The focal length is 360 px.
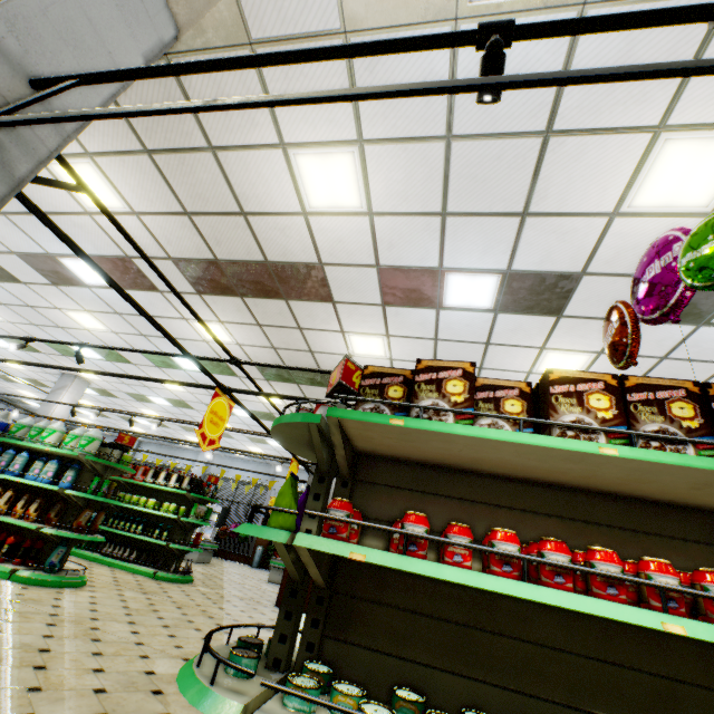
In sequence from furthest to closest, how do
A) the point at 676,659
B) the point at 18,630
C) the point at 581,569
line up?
the point at 18,630, the point at 676,659, the point at 581,569

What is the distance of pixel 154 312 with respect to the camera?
306 inches

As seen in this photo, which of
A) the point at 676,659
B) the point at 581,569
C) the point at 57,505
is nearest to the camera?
the point at 581,569

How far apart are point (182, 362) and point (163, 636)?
22.3 ft

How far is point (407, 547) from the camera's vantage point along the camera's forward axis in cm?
152

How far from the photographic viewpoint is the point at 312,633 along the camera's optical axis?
6.00 feet

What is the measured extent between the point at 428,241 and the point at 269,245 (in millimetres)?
2334

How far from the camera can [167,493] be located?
9836 millimetres

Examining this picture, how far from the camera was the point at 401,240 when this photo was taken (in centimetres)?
471

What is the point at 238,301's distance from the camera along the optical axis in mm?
6742

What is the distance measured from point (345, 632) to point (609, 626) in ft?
4.17

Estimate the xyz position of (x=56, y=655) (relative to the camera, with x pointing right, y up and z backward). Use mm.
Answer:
(-2760, -2740, -3277)

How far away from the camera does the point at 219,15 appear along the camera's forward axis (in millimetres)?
3035

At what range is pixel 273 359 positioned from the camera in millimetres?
8586

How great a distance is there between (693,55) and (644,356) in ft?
14.3

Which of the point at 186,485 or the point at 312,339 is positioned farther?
the point at 186,485

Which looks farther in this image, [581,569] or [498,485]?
[498,485]

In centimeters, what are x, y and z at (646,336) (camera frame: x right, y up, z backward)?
(433, 31, -534)

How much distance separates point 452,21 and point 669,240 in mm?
2334

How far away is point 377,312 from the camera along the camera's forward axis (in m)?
6.17

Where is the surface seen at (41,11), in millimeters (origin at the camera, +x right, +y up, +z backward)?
(-1910, 2093, -2164)

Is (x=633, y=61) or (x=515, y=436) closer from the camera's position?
(x=515, y=436)

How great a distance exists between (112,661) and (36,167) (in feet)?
14.1
